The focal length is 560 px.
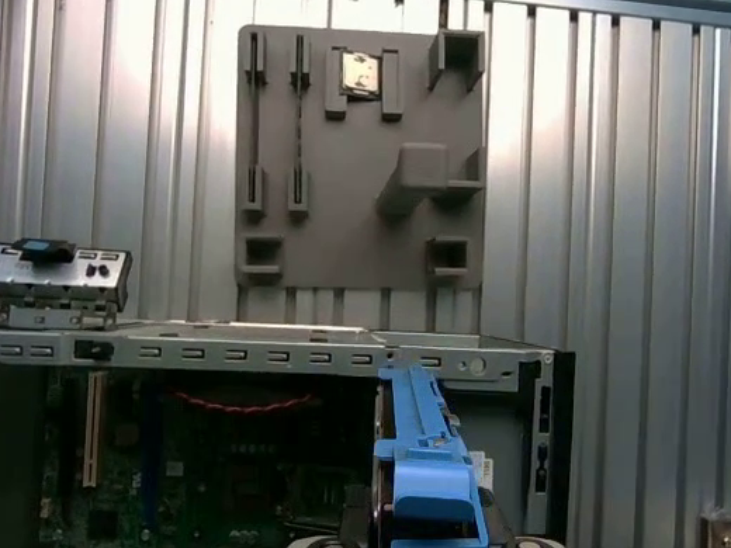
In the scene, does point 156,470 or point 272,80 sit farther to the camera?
point 272,80

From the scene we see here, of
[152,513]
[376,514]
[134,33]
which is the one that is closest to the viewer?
[376,514]

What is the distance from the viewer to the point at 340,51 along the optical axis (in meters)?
0.465

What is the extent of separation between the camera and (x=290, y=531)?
440 millimetres

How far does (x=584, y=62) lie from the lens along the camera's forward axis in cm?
50.1

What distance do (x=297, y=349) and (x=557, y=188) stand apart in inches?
12.21

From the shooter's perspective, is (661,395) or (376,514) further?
(661,395)

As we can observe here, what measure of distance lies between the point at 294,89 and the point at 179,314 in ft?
0.686

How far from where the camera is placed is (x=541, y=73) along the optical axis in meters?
0.498

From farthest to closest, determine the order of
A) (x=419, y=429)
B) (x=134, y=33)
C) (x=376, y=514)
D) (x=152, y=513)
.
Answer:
(x=134, y=33) → (x=152, y=513) → (x=419, y=429) → (x=376, y=514)

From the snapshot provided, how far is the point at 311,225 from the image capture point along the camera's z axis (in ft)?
1.521

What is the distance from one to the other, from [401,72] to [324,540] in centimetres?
42.2

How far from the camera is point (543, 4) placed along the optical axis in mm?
502

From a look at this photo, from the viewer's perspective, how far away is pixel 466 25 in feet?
1.629

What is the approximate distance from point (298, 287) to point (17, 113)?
26.7 centimetres

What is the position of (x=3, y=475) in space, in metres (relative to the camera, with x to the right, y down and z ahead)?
(-0.249, 0.139, 0.383)

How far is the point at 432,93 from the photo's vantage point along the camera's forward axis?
18.82 inches

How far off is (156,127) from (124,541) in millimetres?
334

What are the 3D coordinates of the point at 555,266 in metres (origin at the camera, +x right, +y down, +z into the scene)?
(0.170, -0.007, 0.489)

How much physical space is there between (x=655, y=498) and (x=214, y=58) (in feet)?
1.798

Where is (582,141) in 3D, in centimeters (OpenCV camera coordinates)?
(19.6, -12.0, 49.8)

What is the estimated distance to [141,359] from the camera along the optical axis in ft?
0.949

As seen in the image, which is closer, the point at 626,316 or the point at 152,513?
the point at 152,513
